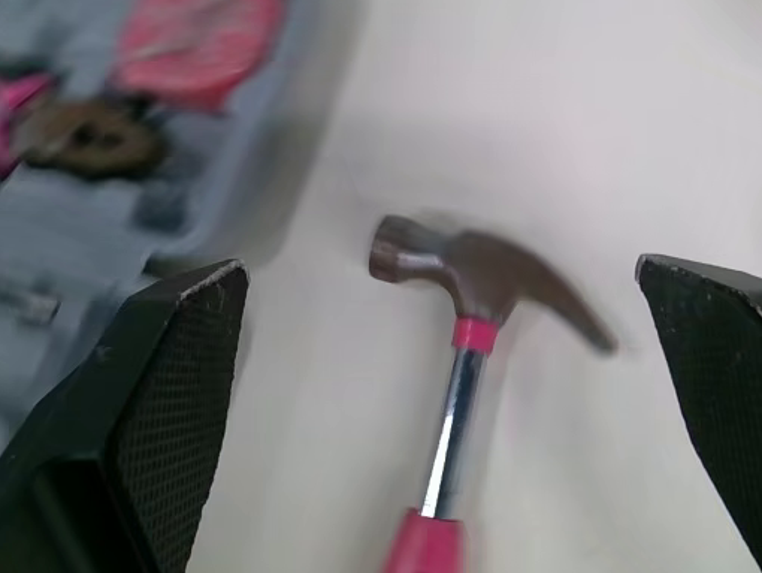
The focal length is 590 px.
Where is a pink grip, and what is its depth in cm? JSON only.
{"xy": [426, 558], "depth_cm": 15.4}
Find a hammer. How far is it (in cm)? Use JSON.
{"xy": [486, 273], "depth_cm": 17.3}
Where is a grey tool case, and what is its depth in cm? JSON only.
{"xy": [27, 262], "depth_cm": 19.2}
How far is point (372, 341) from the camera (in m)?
0.180
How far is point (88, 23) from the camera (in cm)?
22.6
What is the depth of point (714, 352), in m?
0.080
